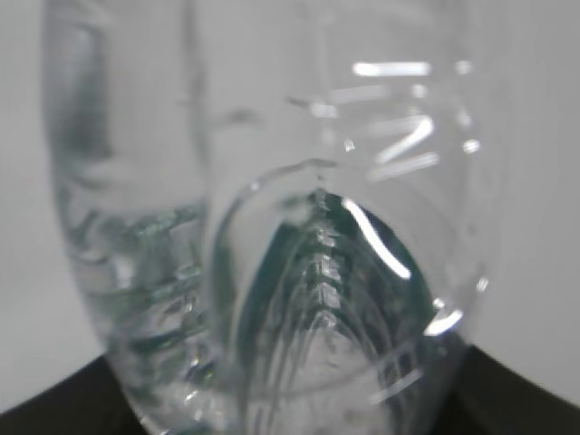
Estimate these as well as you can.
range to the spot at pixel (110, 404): 6.5 centimetres.
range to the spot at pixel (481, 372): 7.5 centimetres.
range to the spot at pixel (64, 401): 6.6 centimetres.
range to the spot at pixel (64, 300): 25.4 centimetres.
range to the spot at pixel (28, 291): 22.9 centimetres.
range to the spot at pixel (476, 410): 6.4 centimetres.
